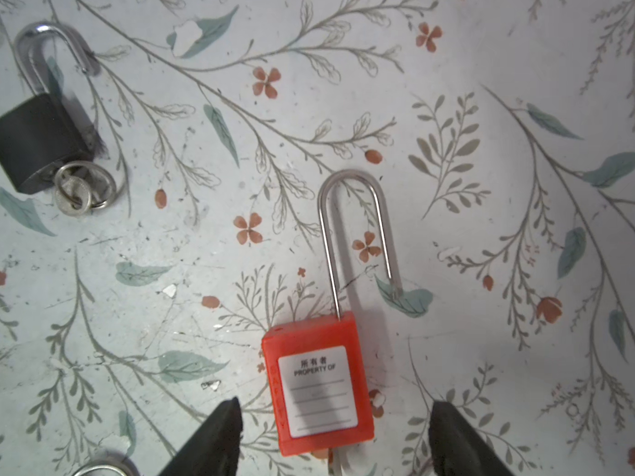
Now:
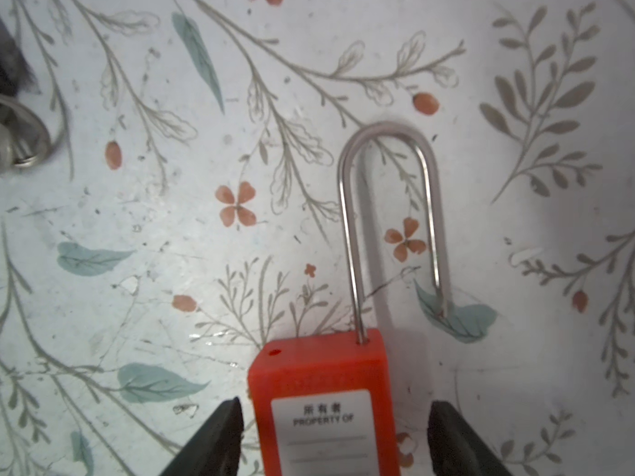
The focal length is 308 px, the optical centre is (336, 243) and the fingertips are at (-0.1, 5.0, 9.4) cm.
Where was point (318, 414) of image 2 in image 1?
[311, 366]
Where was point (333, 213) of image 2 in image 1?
[316, 231]
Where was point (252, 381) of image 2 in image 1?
[265, 346]
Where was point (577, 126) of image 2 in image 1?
[472, 167]
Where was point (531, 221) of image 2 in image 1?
[449, 230]
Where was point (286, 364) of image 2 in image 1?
[288, 332]
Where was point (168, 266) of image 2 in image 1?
[198, 275]
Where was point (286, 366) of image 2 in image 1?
[288, 333]
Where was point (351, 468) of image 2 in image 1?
[335, 404]
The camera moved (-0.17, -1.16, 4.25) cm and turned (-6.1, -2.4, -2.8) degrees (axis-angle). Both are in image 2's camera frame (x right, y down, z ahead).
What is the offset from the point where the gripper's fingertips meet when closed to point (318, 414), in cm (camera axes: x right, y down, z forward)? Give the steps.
Match in image 1: (311, 366)
Lens distortion: small
Corrected for the turn = (311, 366) rotated by (6.1, 2.4, 2.8) degrees = (320, 328)
Shift in y = 328 - 414 = -86 px
Pixels from centre = 328 - 243 = 85 px
Depth = (focal length * move down - pixels from centre * move ahead) / shift = (308 * (-1.16) - 85 * 4.25) / (-86) = (-357.28 - 361.25) / (-86) = -718.53 / (-86) = 8.4 cm
Right of the camera ≈ -0.5 cm
Down from the camera ≈ 4.4 cm
Offset = (right, down, depth) - fingertips = (-0.5, 4.4, 8.4) - (-0.1, 5.0, 9.4) = (-0.4, -0.6, -1.0) cm
Would closing now pinch that exact spot? maybe
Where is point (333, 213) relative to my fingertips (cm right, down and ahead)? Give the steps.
Match in image 1: (316, 231)
Lens distortion: small
Corrected for the turn = (316, 231) rotated by (6.1, 2.4, 2.8) degrees = (330, 197)
Shift in y = 197 - 213 = -16 px
Pixels from centre = 197 - 243 = -46 px
Depth = (focal length * move down - pixels from centre * move ahead) / shift = (308 * (-1.16) - (-46) * 4.25) / (-16) = (-357.28 - (-195.5)) / (-16) = -161.78 / (-16) = 10.1 cm
Right of the camera = (x - centre x) * depth / focal length = (333 - 336) * 10.1 / 308 = -0.1 cm
Down from the camera = (y - centre y) * depth / focal length = (213 - 243) * 10.1 / 308 = -1.0 cm
Offset = (right, down, depth) - fingertips = (-0.1, -1.0, 10.1) - (-0.1, 5.0, 9.4) = (0.0, -6.0, 0.7) cm
Would closing now pinch that exact spot? no
